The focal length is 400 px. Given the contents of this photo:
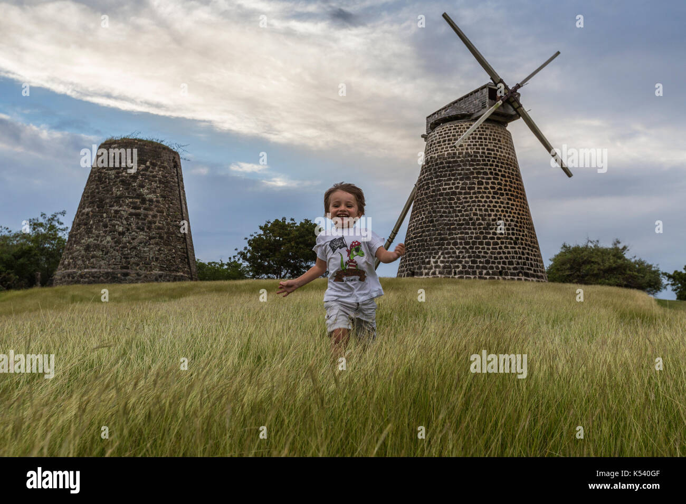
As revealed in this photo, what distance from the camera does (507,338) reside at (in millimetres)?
3713

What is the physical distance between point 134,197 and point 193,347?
21866 millimetres

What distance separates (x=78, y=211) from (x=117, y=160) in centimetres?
380

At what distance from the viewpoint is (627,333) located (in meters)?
4.77

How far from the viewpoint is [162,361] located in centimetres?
305

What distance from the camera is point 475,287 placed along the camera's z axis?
12727 mm

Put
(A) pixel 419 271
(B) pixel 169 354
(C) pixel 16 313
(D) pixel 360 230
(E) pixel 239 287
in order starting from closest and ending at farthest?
(B) pixel 169 354 < (D) pixel 360 230 < (C) pixel 16 313 < (E) pixel 239 287 < (A) pixel 419 271

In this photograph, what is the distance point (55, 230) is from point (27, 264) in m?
4.66

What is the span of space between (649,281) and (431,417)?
4628cm

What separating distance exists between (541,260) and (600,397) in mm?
21398

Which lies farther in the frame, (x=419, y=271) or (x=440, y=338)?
(x=419, y=271)

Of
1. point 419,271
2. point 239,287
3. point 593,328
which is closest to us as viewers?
point 593,328

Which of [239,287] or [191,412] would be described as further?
[239,287]

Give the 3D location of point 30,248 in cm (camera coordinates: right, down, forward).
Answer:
(-2588, -28, 3306)

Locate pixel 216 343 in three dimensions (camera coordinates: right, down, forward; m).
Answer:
(-1.12, 0.82, 3.55)

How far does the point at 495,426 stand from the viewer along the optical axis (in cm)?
205

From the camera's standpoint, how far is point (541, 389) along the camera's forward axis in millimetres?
2412

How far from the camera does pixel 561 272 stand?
39.6 m

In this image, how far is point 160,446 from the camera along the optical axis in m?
1.70

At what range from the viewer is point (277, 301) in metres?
8.09

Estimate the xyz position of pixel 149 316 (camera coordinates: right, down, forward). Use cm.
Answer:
(-282, 94, 583)

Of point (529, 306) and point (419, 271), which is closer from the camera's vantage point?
point (529, 306)
